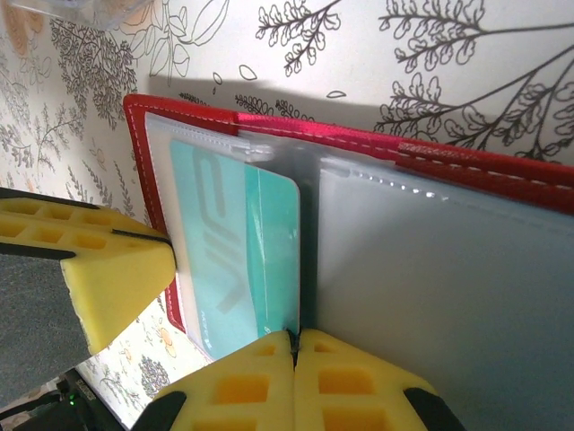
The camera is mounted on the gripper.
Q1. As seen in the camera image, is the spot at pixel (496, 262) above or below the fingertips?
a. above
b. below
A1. a.

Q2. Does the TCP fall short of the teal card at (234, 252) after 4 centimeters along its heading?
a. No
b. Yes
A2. a.

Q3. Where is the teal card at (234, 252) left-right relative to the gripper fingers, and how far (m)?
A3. left: 0.017 meters

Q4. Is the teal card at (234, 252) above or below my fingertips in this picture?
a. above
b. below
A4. a.

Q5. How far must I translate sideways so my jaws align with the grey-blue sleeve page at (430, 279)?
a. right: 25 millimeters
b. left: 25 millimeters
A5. a.

